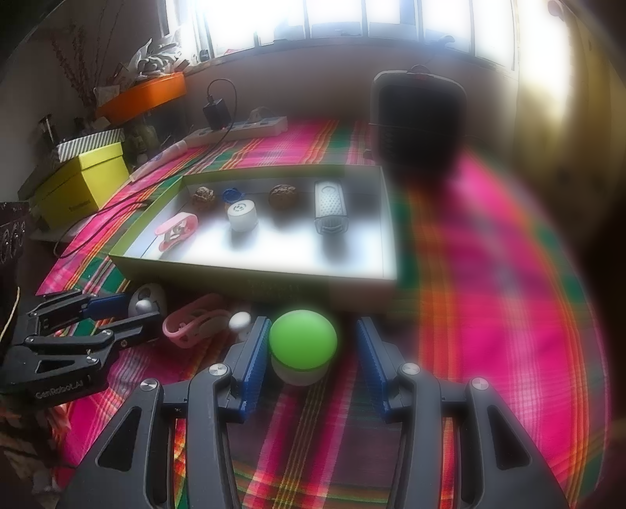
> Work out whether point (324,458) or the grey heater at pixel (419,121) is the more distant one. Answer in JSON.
{"answer": "grey heater at pixel (419,121)"}
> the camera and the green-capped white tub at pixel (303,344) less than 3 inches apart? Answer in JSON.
{"answer": false}
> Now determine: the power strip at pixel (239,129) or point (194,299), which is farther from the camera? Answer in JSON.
{"answer": "power strip at pixel (239,129)"}
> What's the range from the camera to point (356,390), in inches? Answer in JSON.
{"answer_in": 4.7}
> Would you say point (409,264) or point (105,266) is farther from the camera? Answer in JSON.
{"answer": "point (105,266)"}
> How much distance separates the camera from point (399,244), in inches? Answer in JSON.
{"answer_in": 7.5}
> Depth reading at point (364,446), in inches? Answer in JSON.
{"answer_in": 3.8}
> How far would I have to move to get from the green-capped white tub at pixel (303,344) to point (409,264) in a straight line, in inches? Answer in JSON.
{"answer_in": 4.3}
